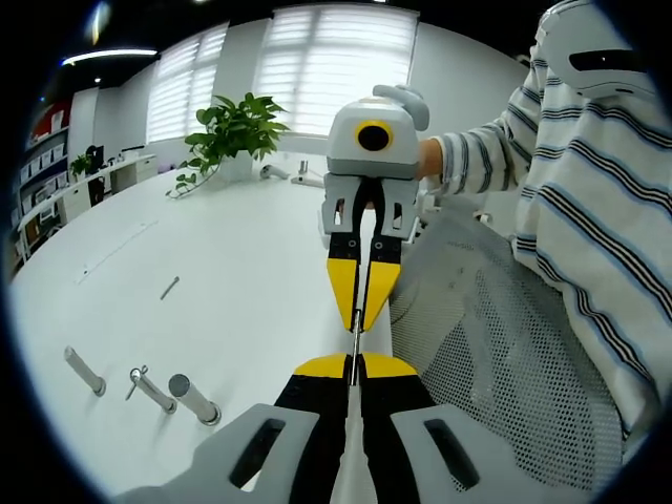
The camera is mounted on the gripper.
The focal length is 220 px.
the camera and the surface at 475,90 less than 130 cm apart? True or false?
False.
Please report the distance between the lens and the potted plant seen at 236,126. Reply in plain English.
The camera is 57.4 cm from the potted plant seen at 236,126.
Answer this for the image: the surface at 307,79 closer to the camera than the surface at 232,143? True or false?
False.
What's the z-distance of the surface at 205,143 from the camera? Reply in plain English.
Somewhere near 57.3 cm.
